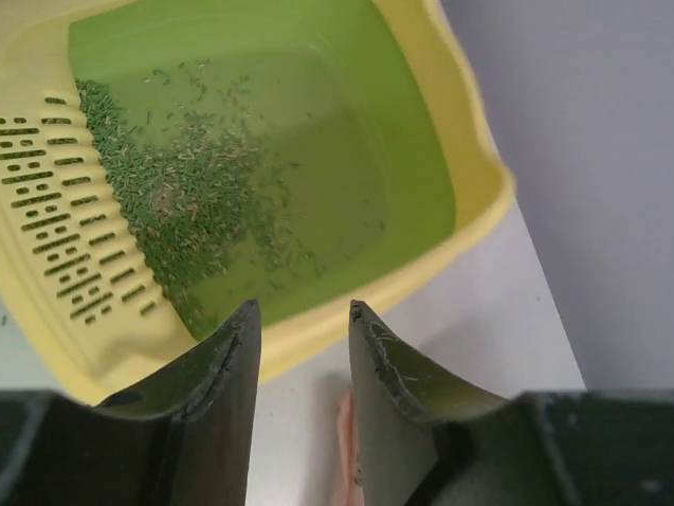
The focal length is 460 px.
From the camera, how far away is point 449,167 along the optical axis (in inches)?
16.04

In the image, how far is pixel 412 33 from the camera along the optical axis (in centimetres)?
38.3

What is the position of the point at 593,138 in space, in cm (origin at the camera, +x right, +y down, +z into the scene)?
(31.3, -14.1, 57.4)

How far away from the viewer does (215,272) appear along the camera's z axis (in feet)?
1.205

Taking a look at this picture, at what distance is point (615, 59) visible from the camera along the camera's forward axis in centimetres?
52.6

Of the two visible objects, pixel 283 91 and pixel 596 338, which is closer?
pixel 283 91

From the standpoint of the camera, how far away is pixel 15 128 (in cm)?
22.6

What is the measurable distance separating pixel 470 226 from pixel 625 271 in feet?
1.307

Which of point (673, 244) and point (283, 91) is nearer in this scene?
point (283, 91)

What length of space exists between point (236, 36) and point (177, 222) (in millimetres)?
166

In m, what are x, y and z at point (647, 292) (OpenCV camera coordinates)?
(0.393, 0.051, 0.599)

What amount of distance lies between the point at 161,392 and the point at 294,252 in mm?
337

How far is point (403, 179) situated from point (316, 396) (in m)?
0.227

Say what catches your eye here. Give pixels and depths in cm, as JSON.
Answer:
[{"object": "slotted grille", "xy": [58, 199], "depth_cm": 23.6}]

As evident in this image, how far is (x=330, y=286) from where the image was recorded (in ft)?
1.400

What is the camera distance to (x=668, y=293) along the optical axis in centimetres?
58.2

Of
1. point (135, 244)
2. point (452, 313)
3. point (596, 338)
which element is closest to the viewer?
point (135, 244)

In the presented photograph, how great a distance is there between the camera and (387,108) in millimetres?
444
